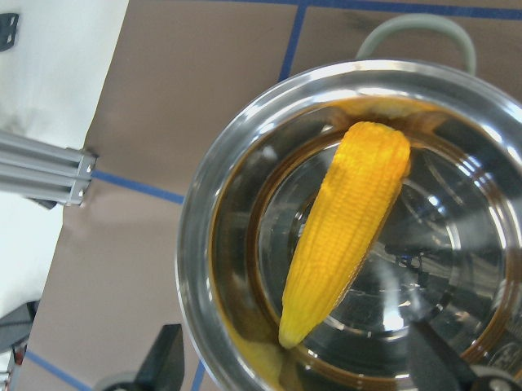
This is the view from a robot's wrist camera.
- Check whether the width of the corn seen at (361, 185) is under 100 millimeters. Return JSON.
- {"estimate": true}
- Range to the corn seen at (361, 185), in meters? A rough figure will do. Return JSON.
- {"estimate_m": 0.26}
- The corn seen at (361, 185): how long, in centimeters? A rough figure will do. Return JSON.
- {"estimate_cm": 18}
